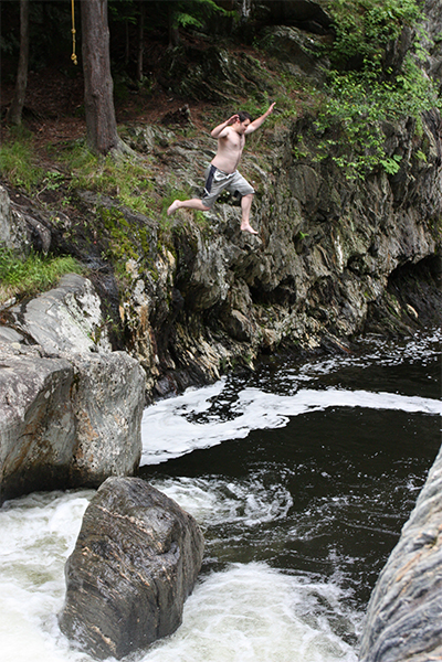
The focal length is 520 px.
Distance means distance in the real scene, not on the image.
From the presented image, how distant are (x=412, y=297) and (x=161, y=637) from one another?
16.2m

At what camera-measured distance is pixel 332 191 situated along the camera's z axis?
46.5 feet

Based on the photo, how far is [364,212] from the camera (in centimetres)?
1541

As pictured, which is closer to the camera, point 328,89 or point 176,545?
point 176,545

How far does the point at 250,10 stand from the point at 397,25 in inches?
165

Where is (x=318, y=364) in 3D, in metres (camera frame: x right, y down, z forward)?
(2.18, 0.75, 11.55)

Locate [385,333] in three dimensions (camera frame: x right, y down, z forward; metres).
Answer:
(4.76, 0.08, 15.03)

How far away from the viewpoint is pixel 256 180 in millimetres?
11945

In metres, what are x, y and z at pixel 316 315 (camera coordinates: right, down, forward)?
(2.48, -0.42, 13.42)

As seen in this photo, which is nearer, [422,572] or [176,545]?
[422,572]

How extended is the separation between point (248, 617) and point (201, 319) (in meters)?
7.12

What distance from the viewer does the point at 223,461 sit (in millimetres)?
6461

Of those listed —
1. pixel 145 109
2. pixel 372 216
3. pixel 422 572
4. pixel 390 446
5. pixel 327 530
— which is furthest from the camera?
pixel 372 216

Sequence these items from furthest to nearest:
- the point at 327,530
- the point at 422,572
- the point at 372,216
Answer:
the point at 372,216, the point at 327,530, the point at 422,572

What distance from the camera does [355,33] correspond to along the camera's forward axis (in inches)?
574

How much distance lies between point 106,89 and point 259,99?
4.81m

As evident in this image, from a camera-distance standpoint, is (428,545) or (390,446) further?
(390,446)

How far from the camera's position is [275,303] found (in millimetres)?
12492

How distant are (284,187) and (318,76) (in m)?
4.20

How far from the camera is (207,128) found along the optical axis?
12.5m

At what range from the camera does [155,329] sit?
28.8ft

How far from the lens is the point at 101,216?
870 cm

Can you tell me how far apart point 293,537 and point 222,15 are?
14.8 meters
